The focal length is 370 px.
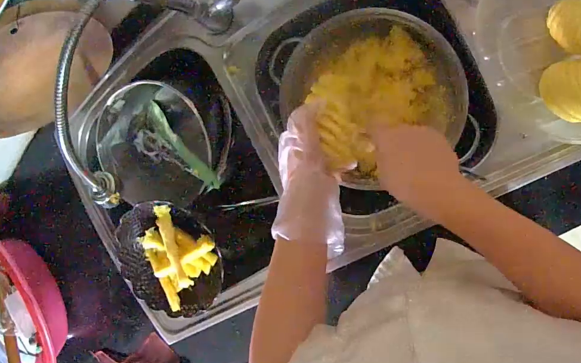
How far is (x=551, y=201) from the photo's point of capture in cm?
39.9

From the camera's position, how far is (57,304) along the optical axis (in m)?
0.73

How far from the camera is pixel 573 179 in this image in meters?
0.39

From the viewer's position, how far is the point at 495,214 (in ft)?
1.03

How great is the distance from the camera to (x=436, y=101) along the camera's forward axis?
1.736ft

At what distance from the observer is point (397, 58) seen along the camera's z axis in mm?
524

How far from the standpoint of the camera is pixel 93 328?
698mm

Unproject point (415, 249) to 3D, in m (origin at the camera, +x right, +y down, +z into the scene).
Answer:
(0.164, 0.089, 0.458)

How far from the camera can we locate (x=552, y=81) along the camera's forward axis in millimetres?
332

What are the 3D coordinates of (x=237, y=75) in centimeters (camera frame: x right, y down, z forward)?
(-8.1, -15.3, 51.2)

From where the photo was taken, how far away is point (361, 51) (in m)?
0.53

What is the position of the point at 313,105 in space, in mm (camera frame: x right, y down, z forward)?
(24, -90, 429)
